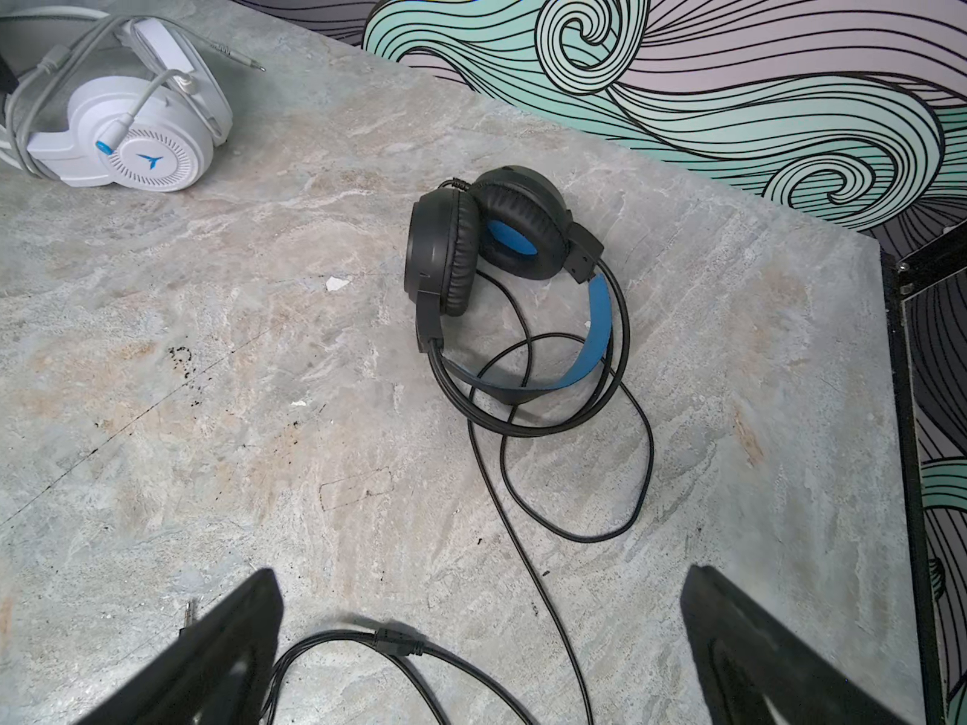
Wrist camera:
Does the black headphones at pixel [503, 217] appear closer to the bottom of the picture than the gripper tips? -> no
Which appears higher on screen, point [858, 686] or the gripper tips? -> the gripper tips
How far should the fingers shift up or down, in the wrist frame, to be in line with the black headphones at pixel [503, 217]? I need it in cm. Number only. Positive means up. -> +3.1
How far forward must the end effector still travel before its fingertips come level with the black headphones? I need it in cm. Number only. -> 29.0
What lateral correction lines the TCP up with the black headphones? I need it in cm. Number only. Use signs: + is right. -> +2.3
